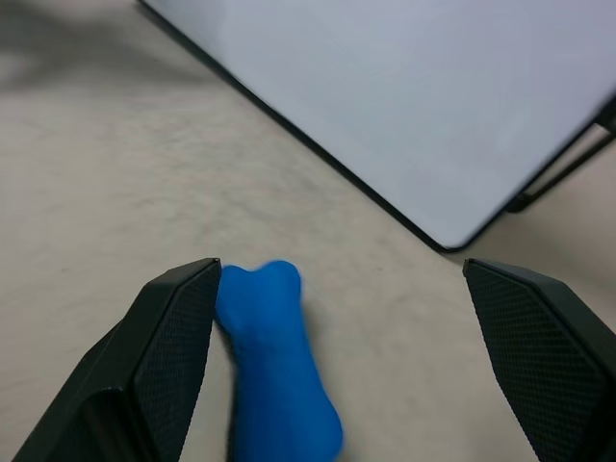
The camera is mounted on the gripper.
How far off is the surface at [290, 105] from whoever took this picture (m)? Format: JSON
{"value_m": 0.235}

How far off is the surface at [355, 357] from whoever took this picture (m)? Format: JSON
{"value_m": 0.160}

How far off is the surface at [146, 133] from whoever took this picture (m)? Format: JSON
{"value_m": 0.206}

How far off is the surface at [295, 367] from whoever took this picture (m)? Format: JSON
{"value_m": 0.130}

How far off is the surface at [311, 343] from whoever took this picture (m)? Format: JSON
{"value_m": 0.158}

How far off is the surface at [428, 304] from whoever took this picture (m)? Format: JSON
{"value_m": 0.192}

